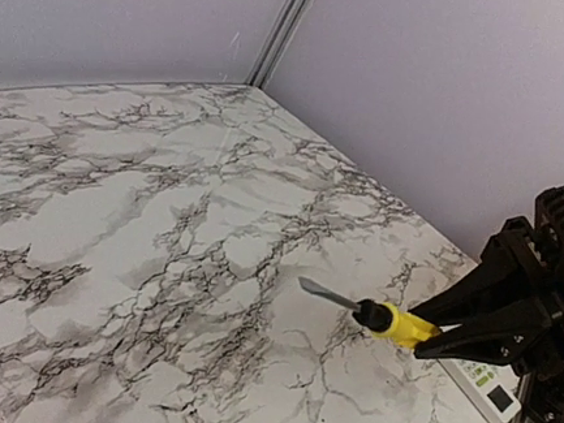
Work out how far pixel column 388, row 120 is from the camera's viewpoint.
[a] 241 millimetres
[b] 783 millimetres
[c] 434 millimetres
b
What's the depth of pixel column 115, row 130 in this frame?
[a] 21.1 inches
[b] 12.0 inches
a
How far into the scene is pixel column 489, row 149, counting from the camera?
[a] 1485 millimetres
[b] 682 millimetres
b
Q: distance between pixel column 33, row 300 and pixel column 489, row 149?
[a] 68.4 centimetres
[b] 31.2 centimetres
a
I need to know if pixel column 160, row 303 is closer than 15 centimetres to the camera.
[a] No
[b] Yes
a
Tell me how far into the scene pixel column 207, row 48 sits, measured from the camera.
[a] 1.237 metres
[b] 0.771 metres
b
